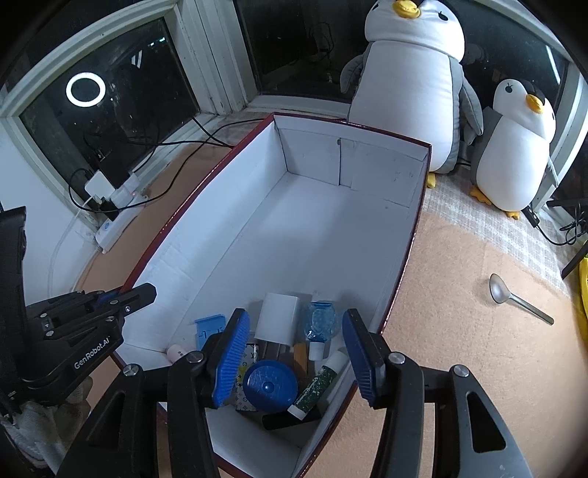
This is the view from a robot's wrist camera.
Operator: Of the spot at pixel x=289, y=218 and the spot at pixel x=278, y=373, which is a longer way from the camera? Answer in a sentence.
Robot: Of the spot at pixel x=289, y=218 and the spot at pixel x=278, y=373, the more remote from the camera is the spot at pixel x=289, y=218.
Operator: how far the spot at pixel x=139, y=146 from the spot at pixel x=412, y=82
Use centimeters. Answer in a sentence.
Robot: The actual distance between the spot at pixel x=139, y=146 and the spot at pixel x=412, y=82 is close to 53 centimetres.
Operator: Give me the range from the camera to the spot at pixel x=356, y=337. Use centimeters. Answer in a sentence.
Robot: The spot at pixel x=356, y=337 appears at a camera distance of 9 centimetres.
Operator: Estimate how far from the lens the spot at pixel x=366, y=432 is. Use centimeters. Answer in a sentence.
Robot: Relative to the camera, the spot at pixel x=366, y=432 sits at a depth of 16 centimetres.
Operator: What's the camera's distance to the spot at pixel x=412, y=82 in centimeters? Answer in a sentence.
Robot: Along the camera's viewing axis, the spot at pixel x=412, y=82 is 18 centimetres out.
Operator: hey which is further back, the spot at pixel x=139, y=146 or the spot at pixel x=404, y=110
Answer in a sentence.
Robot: When the spot at pixel x=139, y=146 and the spot at pixel x=404, y=110 are compared by camera distance, the farther is the spot at pixel x=139, y=146.
